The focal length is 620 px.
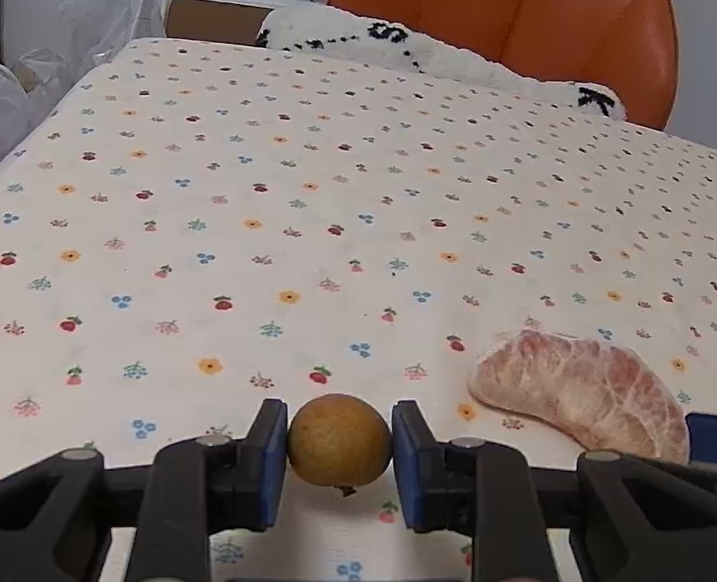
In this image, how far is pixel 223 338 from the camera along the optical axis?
211mm

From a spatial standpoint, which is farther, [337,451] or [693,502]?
[337,451]

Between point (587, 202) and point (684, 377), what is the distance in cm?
14.7

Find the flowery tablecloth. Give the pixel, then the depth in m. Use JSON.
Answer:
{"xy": [317, 231], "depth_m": 0.275}

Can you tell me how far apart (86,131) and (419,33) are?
0.540 meters

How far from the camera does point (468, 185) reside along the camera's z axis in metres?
0.342

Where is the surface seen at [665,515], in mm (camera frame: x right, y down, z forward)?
(48, 35, 83)

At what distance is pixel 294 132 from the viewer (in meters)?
0.347

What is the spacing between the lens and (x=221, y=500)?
0.103 metres

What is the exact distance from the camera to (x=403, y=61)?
0.707m

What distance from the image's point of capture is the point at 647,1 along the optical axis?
2.233 feet

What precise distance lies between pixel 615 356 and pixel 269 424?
143mm

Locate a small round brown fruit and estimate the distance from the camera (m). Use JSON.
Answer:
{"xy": [339, 441], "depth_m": 0.144}

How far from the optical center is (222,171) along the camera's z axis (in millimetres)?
297

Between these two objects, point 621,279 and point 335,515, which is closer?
point 335,515

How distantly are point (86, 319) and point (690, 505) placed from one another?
0.633 feet

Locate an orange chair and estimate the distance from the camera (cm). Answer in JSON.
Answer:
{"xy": [515, 0], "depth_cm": 76.9}

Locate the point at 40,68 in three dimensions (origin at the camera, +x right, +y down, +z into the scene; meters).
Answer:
(-0.828, -0.576, 1.370)

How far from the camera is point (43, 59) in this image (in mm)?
1400

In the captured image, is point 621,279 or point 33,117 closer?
point 621,279
